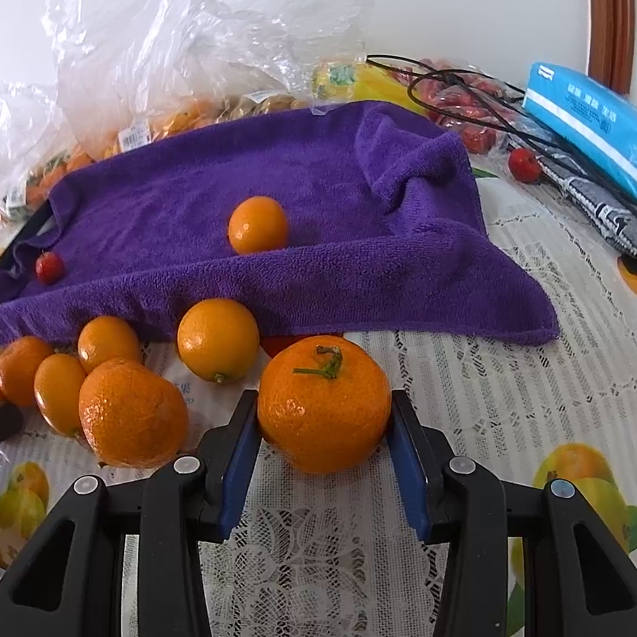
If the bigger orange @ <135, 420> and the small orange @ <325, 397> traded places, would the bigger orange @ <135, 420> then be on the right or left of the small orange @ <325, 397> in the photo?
right
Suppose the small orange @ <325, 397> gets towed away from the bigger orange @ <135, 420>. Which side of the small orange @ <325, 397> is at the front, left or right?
right
